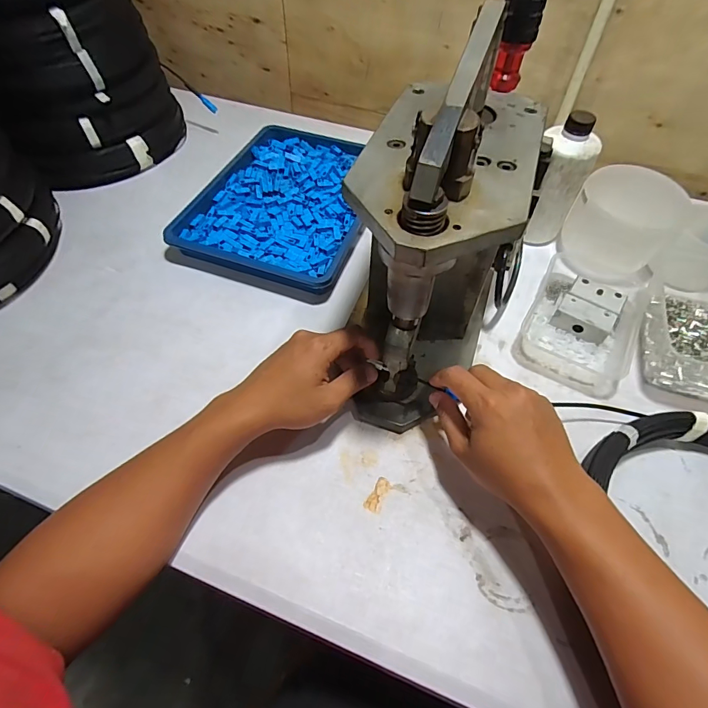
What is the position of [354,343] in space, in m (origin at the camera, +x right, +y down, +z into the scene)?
(0.000, -0.010, 0.385)

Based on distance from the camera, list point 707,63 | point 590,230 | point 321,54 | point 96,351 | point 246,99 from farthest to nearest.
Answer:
1. point 246,99
2. point 321,54
3. point 707,63
4. point 590,230
5. point 96,351

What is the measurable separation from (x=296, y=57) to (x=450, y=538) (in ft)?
2.98

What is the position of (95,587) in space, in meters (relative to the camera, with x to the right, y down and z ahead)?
(-0.177, 0.160, 0.282)

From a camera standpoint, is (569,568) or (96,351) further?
(96,351)

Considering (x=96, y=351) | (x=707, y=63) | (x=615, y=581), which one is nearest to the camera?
(x=615, y=581)

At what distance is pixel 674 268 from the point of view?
535 millimetres

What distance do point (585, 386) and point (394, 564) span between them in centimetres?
29.1

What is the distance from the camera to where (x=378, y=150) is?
0.33m

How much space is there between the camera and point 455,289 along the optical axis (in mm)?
428

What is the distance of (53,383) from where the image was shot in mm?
445

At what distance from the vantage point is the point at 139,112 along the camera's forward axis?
24.87 inches

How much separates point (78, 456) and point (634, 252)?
687 mm

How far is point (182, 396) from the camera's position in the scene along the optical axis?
0.45m

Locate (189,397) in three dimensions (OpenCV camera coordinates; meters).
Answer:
(-0.178, 0.047, 0.446)

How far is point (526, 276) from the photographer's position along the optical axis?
0.56 meters

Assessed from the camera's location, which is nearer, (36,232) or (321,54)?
(36,232)

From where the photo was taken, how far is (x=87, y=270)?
0.54 m

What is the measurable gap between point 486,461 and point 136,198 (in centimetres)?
62.0

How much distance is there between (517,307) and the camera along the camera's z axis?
21.05 inches

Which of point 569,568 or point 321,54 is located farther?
point 321,54

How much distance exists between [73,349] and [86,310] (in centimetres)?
5.9

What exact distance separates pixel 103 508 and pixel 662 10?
930 mm
